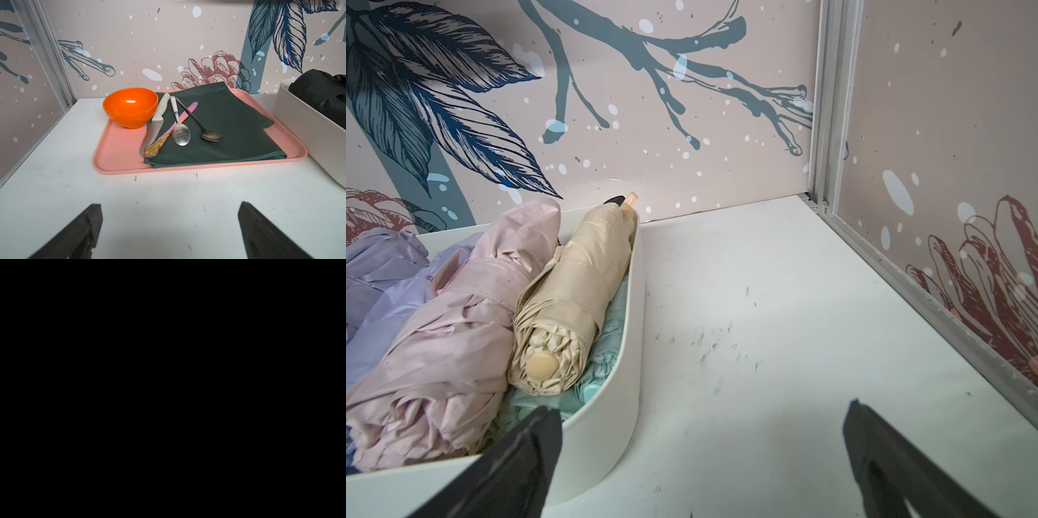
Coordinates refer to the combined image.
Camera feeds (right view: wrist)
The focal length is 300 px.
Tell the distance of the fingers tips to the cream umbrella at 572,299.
roughly 0.113 metres

